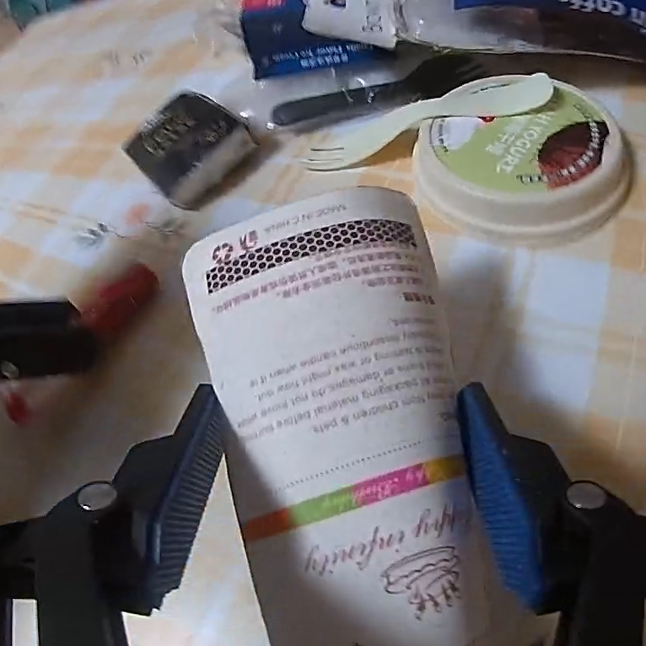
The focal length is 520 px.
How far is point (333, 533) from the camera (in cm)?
9.3
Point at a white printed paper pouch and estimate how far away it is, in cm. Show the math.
Location: (323, 336)
Edge pixels: (228, 464), (456, 411)
Size in pixels = √((456 - 228)² + (464 - 411)²) = 234 px
True size ≈ 5.1 cm
Distance from the camera = focal length × true size / size in pixels = 520 × 5.1 / 234 = 11.3 cm
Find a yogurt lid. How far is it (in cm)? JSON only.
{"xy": [522, 167], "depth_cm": 17.7}
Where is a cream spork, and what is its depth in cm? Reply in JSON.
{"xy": [508, 99], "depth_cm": 19.9}
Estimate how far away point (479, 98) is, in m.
0.21
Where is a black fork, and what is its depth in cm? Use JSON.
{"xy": [366, 99], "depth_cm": 24.1}
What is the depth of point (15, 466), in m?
0.17
